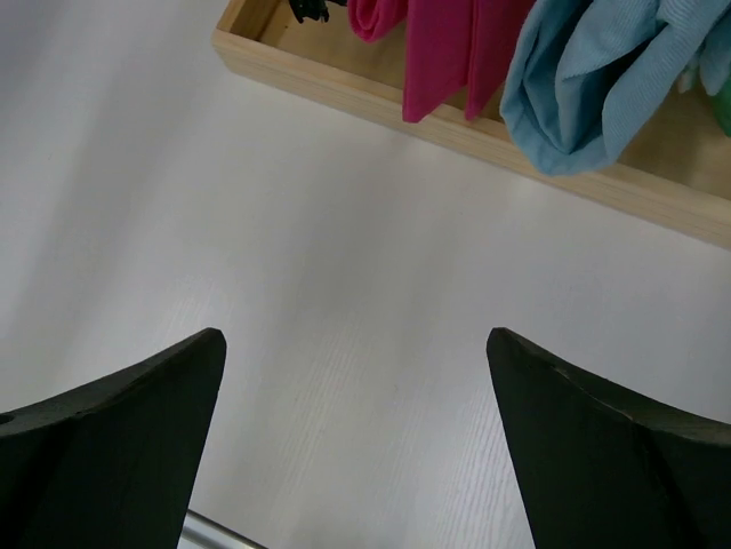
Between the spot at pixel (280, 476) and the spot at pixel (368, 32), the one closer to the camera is the spot at pixel (368, 32).
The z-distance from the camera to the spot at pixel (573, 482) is 8.9 cm.
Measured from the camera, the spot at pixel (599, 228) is 41.3 cm away.
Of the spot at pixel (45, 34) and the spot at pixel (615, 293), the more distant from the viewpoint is the spot at pixel (45, 34).
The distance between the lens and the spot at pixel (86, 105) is 51.8 cm.
